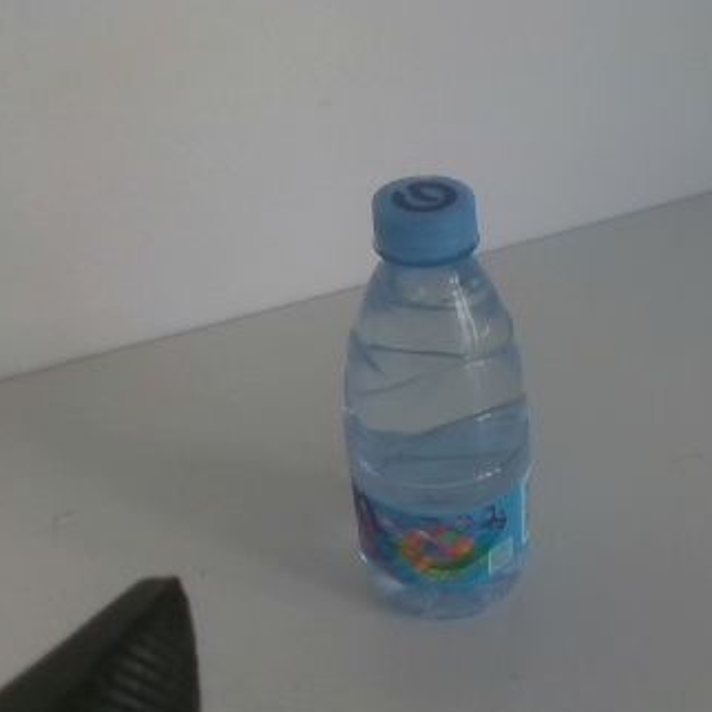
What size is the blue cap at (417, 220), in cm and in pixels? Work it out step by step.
Real size ~ 3.0 cm
Opposite edges: (375, 223), (474, 217)
Apparent size = sqrt((474 - 375)**2 + (223 - 217)**2) = 99 px
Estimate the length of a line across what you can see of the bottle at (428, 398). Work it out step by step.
Real size ~ 6.0 cm
Opposite edges: (346, 398), (525, 398)
Apparent size = 525 - 346 = 179 px
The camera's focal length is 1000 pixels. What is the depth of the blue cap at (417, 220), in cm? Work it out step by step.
Distance = focal length * real size / apparent size = 1000 * 3.0 / 99 = 30.3 cm
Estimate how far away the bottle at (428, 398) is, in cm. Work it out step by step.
Distance = focal length * real size / apparent size = 1000 * 6.0 / 179 = 33.5 cm
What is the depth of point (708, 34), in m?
0.587
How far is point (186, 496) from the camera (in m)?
0.442
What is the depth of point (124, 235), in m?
0.496
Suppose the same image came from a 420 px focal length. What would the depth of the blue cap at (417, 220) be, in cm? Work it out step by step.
Distance = focal length * real size / apparent size = 420 * 3.0 / 99 = 12.7 cm
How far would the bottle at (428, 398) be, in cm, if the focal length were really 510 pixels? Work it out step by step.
Distance = focal length * real size / apparent size = 510 * 6.0 / 179 = 17.1 cm
